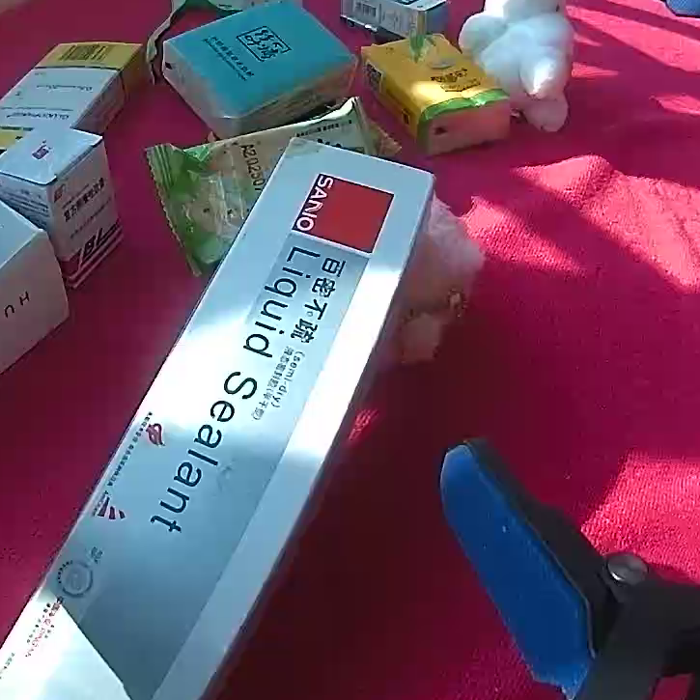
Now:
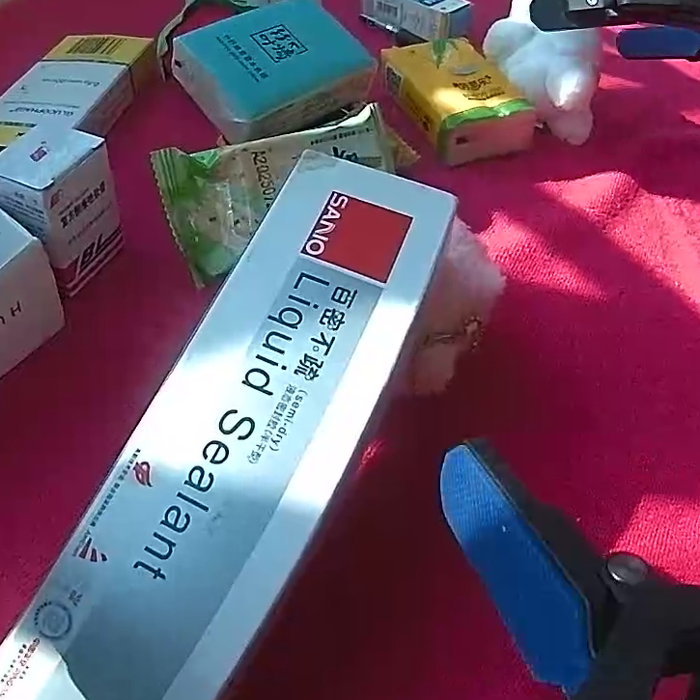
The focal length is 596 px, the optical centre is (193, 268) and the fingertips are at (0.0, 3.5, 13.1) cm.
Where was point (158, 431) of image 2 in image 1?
[167, 395]
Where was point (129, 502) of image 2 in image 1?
[144, 461]
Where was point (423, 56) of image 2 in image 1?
[401, 52]
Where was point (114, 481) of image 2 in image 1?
[127, 445]
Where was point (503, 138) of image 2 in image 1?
[480, 127]
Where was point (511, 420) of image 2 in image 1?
[496, 391]
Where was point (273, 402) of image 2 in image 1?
[272, 363]
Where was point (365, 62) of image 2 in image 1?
[345, 59]
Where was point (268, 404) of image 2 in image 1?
[268, 365]
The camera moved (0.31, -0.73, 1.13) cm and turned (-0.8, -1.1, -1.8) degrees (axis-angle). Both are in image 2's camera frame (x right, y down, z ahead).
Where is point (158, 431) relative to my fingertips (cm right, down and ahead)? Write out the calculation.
Same point in image 1: (167, 395)
Lens distortion: small
Without the rotation = (167, 395) rotated by (0.8, 1.1, 1.8) degrees = (175, 386)
Disparity in y = 386 - 431 = -45 px
Pixels from centre = 386 - 268 = 118 px
Depth = (focal length * move down - pixels from centre * move ahead) / disparity = (596 * (-0.73) - 118 * 1.13) / (-45) = (-435.08 - 133.34) / (-45) = -568.42 / (-45) = 12.6 cm
Right of the camera = (x - centre x) * depth / focal length = (158 - 193) * 12.6 / 596 = -0.7 cm
Down from the camera = (y - centre y) * depth / focal length = (431 - 268) * 12.6 / 596 = 3.4 cm
From the fingertips = (right, down, depth) - fingertips = (-0.7, 3.4, 12.6) - (0.0, 3.5, 13.1) = (-0.7, -0.1, -0.5) cm
Would closing now pinch that exact spot? yes
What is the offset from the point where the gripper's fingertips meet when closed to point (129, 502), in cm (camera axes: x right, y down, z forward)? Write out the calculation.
Same point in image 1: (144, 461)
Lens distortion: too large to triangulate
Depth: about 11.3 cm
Right of the camera: about -1.3 cm
Down from the camera: about 4.7 cm
From the fingertips = (right, down, depth) - fingertips = (-1.3, 4.7, 11.3) - (0.0, 3.5, 13.1) = (-1.3, 1.2, -1.8) cm
Would closing now pinch that exact spot? yes
